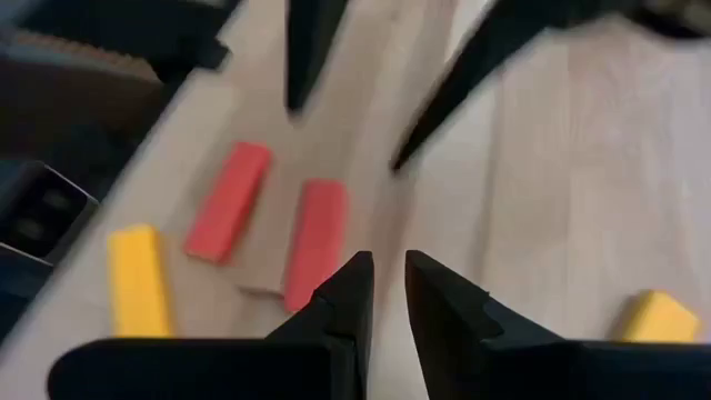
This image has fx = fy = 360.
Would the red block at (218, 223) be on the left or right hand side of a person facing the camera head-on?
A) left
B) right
B

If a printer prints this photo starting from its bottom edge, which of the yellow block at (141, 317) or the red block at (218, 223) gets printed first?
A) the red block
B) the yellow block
B

